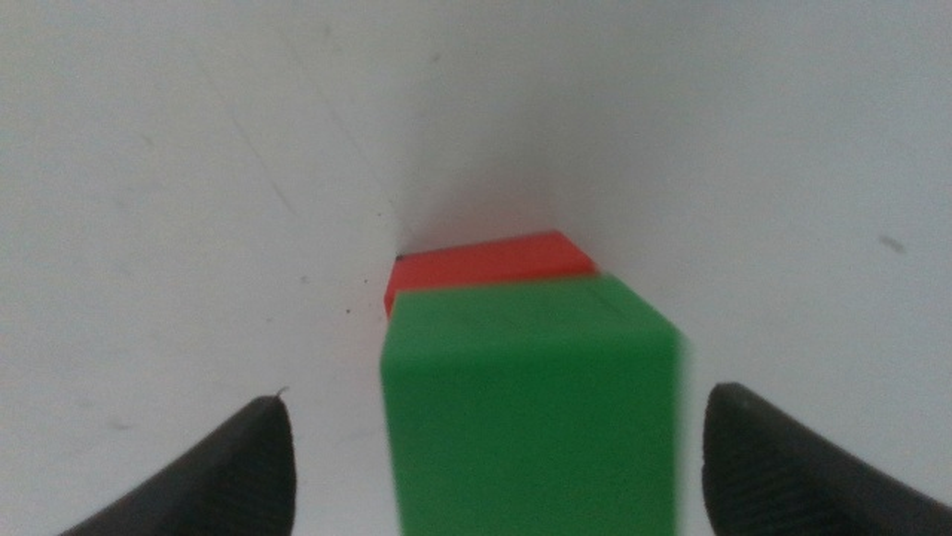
Q1. How should the jaws travel relative to themselves to get to the green cube? A rough figure will do.
A1. Reaching the green cube means the fingers travel 0 cm right, 1 cm up and 1 cm forward.

